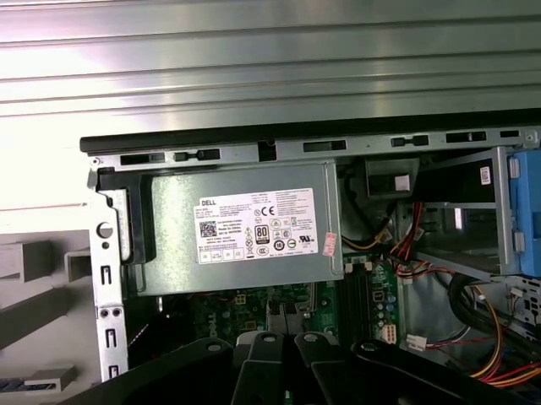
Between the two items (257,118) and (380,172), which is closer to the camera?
(380,172)

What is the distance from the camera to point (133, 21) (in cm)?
36.6

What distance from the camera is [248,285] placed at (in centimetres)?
21.7

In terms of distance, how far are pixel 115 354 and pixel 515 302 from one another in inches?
16.51

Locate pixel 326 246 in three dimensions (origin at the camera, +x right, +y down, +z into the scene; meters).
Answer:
(0.038, 0.025, 0.218)

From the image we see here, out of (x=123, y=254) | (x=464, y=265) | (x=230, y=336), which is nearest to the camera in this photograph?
(x=123, y=254)

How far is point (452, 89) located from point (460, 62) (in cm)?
3.1

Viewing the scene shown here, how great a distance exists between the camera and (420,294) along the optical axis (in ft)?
1.25

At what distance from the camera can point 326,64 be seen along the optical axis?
1.223ft

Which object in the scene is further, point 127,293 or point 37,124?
point 37,124

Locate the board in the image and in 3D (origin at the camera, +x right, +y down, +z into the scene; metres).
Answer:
(378,295), at (0.117, 0.093, 0.358)

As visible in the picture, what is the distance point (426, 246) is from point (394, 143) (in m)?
0.19

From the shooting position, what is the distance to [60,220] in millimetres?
367

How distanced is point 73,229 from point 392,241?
353 mm

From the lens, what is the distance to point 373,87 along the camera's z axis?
37.5 cm

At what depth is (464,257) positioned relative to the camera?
0.29m

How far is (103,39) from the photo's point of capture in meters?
0.37

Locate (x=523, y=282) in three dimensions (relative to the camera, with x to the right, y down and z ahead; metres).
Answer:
(0.288, 0.083, 0.374)
